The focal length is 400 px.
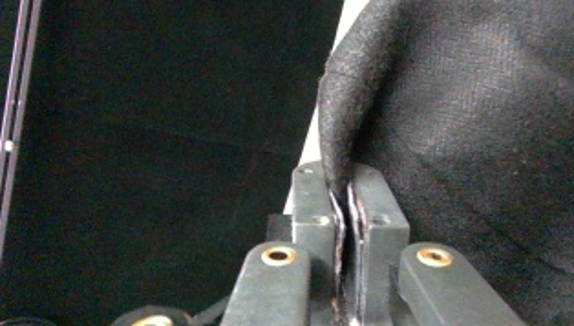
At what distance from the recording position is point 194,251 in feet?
4.399

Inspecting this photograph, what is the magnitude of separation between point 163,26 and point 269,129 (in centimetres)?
44.0

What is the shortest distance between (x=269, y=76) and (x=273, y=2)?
208mm

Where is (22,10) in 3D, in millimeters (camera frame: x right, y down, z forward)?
(-555, -321, 851)

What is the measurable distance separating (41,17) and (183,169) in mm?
520

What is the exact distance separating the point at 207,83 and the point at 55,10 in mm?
394

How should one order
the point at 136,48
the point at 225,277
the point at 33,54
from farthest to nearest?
the point at 225,277 > the point at 136,48 > the point at 33,54

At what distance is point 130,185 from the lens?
1155 mm

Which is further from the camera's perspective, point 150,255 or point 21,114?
point 150,255

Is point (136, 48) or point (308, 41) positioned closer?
point (136, 48)

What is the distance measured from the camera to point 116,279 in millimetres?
1250

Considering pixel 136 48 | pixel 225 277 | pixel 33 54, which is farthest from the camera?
pixel 225 277

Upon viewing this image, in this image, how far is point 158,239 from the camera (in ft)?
4.143

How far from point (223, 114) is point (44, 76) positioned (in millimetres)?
461

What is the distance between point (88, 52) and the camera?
977 mm

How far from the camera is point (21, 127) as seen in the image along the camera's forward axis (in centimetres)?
93.2

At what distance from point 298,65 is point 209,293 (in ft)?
2.826

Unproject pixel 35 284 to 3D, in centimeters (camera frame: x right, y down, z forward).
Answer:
(-71.5, 34.7, 114.3)

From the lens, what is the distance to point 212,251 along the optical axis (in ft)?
4.518

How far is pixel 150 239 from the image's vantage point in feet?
4.108

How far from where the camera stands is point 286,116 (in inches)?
51.30

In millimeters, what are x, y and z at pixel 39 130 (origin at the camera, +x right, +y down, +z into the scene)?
(-607, -78, 990)

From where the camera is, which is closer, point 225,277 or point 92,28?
point 92,28
